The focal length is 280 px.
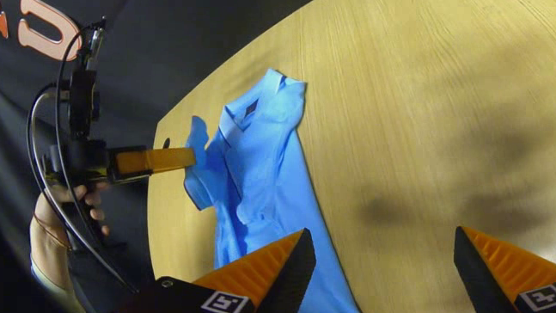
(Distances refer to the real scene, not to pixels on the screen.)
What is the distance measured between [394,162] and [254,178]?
8.45 inches

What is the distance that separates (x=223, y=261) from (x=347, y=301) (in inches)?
8.45

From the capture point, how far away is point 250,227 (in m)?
0.385

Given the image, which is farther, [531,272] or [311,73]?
[311,73]

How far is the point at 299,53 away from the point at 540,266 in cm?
46.2

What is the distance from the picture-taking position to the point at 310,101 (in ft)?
1.250

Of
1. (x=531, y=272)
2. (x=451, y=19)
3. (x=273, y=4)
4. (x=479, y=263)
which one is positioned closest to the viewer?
(x=531, y=272)

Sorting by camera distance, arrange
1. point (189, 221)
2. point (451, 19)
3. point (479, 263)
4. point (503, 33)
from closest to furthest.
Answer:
point (479, 263) → point (503, 33) → point (451, 19) → point (189, 221)

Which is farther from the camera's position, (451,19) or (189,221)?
(189,221)

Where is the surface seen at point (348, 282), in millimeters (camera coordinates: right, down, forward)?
(61, 154, 262)

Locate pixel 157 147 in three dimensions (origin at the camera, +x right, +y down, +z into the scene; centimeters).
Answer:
(-40.2, -1.7, 84.8)

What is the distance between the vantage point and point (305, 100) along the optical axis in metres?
0.390

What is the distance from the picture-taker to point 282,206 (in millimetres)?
354

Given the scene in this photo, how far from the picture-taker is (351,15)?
1.253ft

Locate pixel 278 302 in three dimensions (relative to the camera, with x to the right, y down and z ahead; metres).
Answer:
(-0.006, 0.067, 0.099)

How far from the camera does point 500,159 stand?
17.9cm

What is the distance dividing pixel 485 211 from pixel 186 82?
74.0 centimetres

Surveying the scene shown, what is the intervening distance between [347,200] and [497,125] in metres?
0.177

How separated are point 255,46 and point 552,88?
1.843 feet

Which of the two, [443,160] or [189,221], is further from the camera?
[189,221]

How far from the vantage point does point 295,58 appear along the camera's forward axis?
1.470 ft

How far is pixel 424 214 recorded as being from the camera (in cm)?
22.1

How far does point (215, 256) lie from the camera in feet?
1.437
